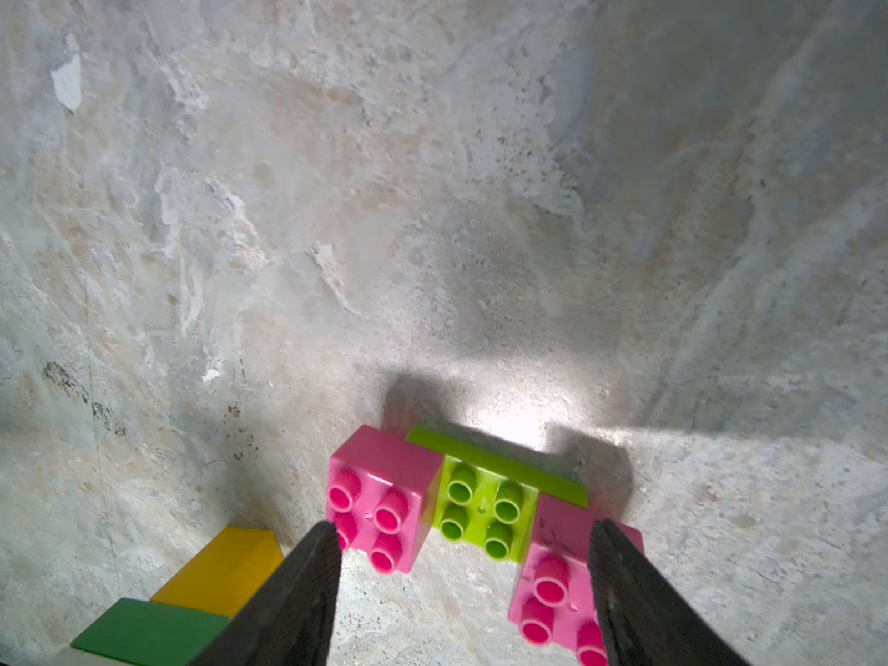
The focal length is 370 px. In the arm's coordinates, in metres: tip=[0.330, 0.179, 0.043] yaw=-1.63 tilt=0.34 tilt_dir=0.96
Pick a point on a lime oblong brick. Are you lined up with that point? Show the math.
Lime oblong brick: pixel (484, 508)
Going straight down, the gripper lands at: (487, 466)
Error right in the picture ≈ 0.000 m
Error up in the picture ≈ -0.014 m
Picture right, in the arm's axes = (cos(yaw), sin(yaw)) = (cos(-1.63), sin(-1.63)) = (-0.059, -0.998)
Picture up, in the arm's axes = (-sin(yaw), cos(yaw)) = (0.998, -0.059)
Move = error right * picture right + error up * picture up = 0.000 * (-0.059, -0.998) + (-0.014) * (0.998, -0.059) = (-0.014, 0.001) m
Target = tip + move = (0.330, 0.179) + (-0.014, 0.001) = (0.316, 0.180) m
Distance to move = sqrt((-0.014)^2 + 0.001^2) = 0.014 m
Lined up (within 0.02 m)? 0.014 < 0.02, so yes
